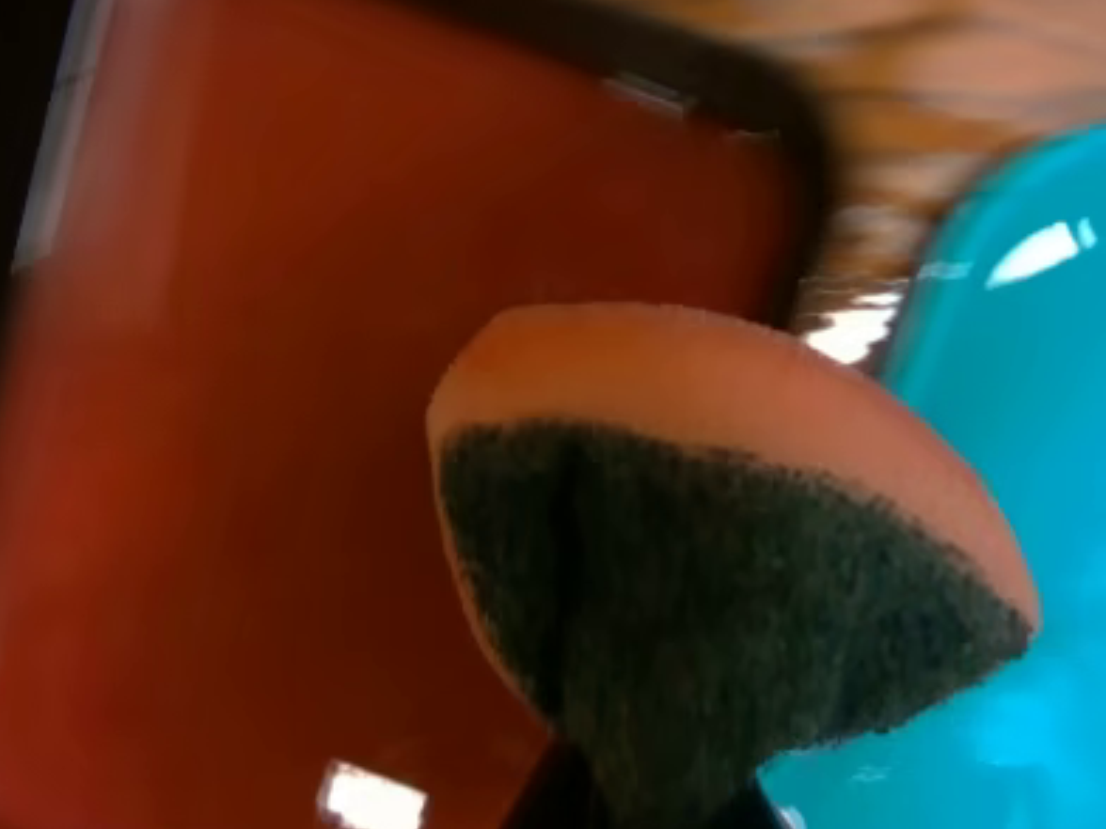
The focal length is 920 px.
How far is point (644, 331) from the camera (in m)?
0.083
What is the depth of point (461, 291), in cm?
22.1
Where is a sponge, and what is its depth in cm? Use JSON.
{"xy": [734, 554], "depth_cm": 7.1}
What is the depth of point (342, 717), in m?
0.238
